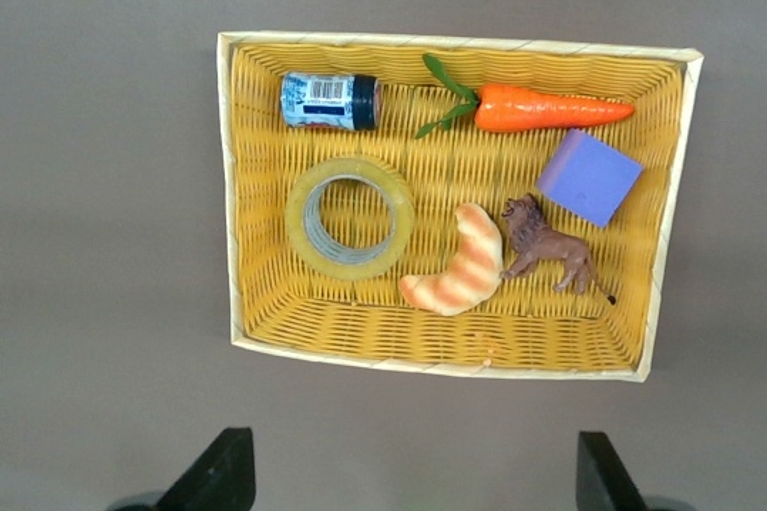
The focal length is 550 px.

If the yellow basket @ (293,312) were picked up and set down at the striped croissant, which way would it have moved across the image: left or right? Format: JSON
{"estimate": "right"}

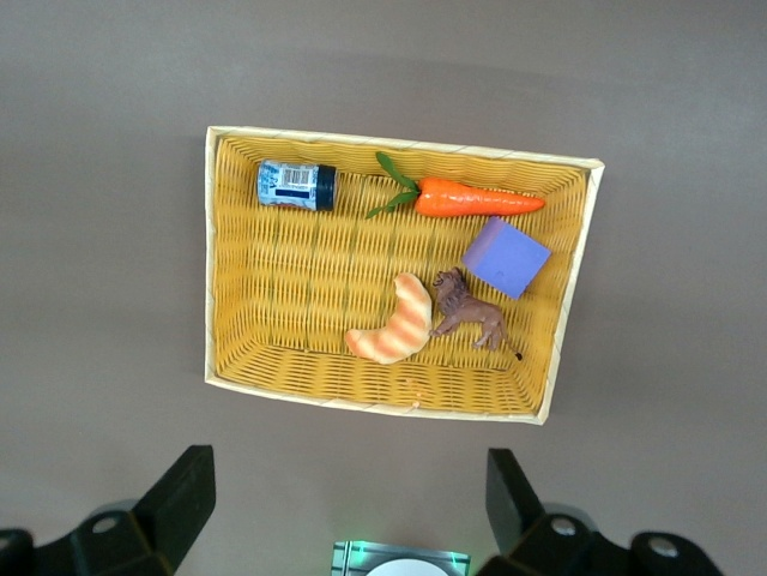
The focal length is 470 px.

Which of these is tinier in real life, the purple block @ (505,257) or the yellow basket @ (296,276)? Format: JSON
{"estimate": "purple block"}

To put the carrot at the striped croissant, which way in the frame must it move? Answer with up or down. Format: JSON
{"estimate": "down"}

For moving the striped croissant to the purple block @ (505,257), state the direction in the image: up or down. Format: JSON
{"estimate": "up"}

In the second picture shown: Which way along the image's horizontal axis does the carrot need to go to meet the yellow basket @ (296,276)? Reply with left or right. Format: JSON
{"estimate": "left"}

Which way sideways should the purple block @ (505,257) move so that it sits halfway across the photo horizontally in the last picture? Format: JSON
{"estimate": "left"}

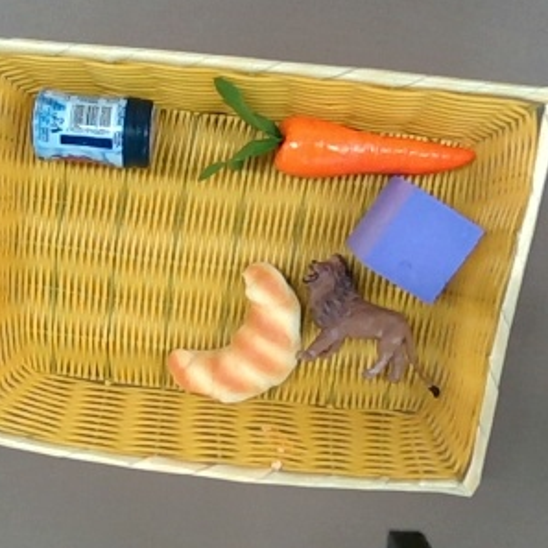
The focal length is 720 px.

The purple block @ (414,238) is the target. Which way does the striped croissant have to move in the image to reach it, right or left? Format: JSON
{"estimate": "right"}

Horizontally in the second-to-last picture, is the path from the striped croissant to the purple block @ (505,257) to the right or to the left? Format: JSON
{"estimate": "right"}

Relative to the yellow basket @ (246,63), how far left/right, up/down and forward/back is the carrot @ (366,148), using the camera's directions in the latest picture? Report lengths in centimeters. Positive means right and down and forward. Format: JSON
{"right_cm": 8, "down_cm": 4, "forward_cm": 5}

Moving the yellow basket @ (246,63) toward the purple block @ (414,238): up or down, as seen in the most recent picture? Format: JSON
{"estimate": "down"}

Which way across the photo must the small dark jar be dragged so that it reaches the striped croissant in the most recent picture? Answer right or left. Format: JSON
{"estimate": "right"}

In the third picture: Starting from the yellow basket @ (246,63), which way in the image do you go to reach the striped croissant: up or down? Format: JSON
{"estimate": "down"}

